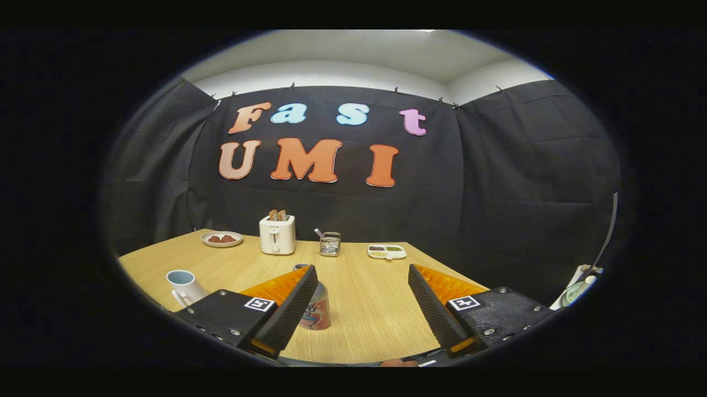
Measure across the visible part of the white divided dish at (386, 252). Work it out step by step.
True span: about 17.2 cm
Opposite edges: (367, 251), (406, 251)
Span in the image = 406 - 367 = 39 px
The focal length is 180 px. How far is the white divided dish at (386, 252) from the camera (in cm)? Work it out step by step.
Distance from the camera = focal length * true span / span in the image = 180 * 17.2 / 39 = 79.4 cm
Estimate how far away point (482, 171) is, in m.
0.903
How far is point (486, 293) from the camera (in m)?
0.068
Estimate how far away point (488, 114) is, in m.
0.804
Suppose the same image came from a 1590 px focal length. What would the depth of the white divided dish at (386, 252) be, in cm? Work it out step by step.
Distance from the camera = focal length * true span / span in the image = 1590 * 17.2 / 39 = 701.2 cm
